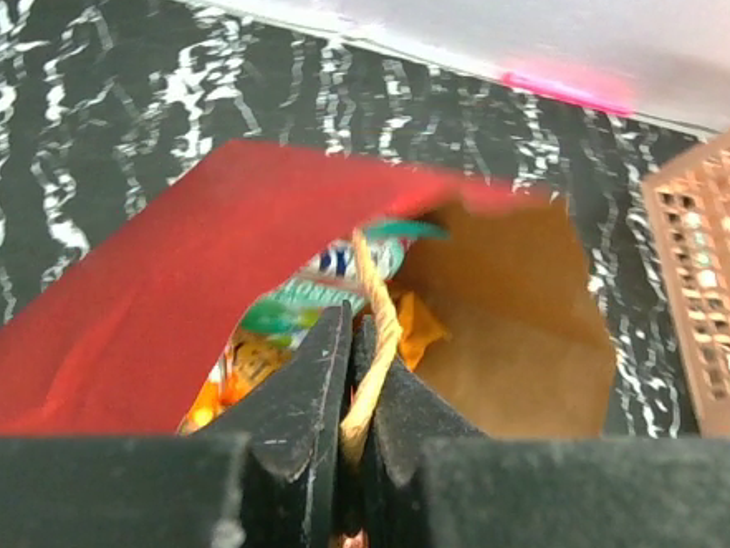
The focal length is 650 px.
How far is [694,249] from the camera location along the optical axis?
2.090 ft

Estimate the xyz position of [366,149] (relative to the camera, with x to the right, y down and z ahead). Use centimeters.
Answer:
(0.1, -11.1, 57.4)

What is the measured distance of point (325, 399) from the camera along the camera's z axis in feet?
0.310

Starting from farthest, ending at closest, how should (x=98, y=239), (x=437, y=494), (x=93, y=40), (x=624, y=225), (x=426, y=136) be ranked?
(x=624, y=225), (x=426, y=136), (x=93, y=40), (x=98, y=239), (x=437, y=494)

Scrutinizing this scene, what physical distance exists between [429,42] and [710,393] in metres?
0.428

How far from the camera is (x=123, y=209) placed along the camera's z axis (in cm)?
47.2

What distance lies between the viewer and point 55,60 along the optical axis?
48.7 centimetres

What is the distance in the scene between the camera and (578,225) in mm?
644

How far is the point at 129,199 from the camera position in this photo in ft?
1.562

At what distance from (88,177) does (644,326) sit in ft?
1.691

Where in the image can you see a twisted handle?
(383, 328)

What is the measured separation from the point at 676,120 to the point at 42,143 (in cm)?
67.8

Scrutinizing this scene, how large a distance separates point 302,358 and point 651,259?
0.632 m

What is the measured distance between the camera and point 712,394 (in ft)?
1.994

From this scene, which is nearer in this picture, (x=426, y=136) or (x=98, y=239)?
(x=98, y=239)

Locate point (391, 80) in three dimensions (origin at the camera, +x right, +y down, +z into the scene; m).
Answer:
(0.025, -0.185, 0.612)

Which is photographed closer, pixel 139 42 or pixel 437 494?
pixel 437 494

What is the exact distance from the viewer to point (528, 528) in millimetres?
32
